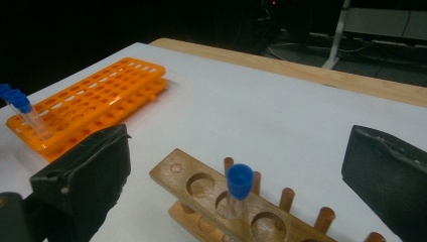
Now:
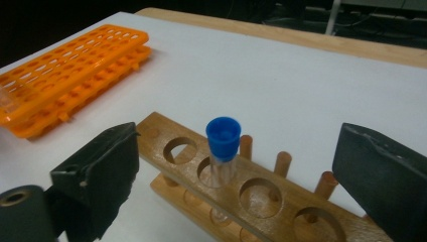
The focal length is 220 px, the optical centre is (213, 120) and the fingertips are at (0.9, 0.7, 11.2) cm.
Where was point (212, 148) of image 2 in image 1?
[230, 189]
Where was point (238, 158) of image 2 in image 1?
[249, 195]
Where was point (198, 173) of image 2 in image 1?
[216, 206]
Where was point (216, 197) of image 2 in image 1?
[231, 227]
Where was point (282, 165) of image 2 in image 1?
[286, 200]
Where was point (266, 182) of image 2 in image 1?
[273, 215]
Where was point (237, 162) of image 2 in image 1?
[249, 198]
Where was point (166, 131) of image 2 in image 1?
[188, 167]
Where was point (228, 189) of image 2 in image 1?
[241, 220]
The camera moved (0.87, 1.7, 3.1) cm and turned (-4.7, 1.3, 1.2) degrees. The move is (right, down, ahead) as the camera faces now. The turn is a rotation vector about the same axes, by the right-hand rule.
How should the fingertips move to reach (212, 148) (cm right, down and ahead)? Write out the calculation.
Match in image 1: (230, 189)
Lens distortion: small
Corrected for the turn = (230, 189) rotated by (4.7, -1.3, -1.2) degrees = (226, 169)
Parallax in y = 169 - 148 = 21 px
Pixels from centre = 169 - 120 = 49 px
Depth = (focal length * move down - pixels from centre * move ahead) / parallax = (220 * 1.7 - 49 * 3.1) / 21 = (374 - 151.9) / 21 = 222.1 / 21 = 10.6 cm
Right of the camera = (x - centre x) * depth / focal length = (212 - 213) * 10.6 / 220 = 0.0 cm
Down from the camera = (y - centre y) * depth / focal length = (148 - 120) * 10.6 / 220 = 1.3 cm
From the fingertips = (right, down, depth) - fingertips = (0.0, 1.3, 10.6) - (0.9, 0.7, 11.2) = (-0.9, 0.6, -0.6) cm
If I closed now, would that point be between the fingertips? yes
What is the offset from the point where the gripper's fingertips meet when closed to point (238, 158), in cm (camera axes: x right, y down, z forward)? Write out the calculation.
Match in image 1: (249, 195)
Lens distortion: small
Corrected for the turn = (249, 195) rotated by (4.7, -1.3, -1.2) degrees = (244, 174)
Parallax in y = 174 - 158 = 16 px
Pixels from centre = 174 - 120 = 54 px
Depth = (focal length * move down - pixels from centre * move ahead) / parallax = (220 * 1.7 - 54 * 3.1) / 16 = (374 - 167.4) / 16 = 206.6 / 16 = 12.9 cm
Right of the camera = (x - centre x) * depth / focal length = (238 - 213) * 12.9 / 220 = 1.5 cm
Down from the camera = (y - centre y) * depth / focal length = (158 - 120) * 12.9 / 220 = 2.2 cm
From the fingertips = (right, down, depth) - fingertips = (1.5, 2.2, 12.9) - (0.9, 0.7, 11.2) = (0.6, 1.5, 1.7) cm
If I closed now, would that point be between the fingertips? no
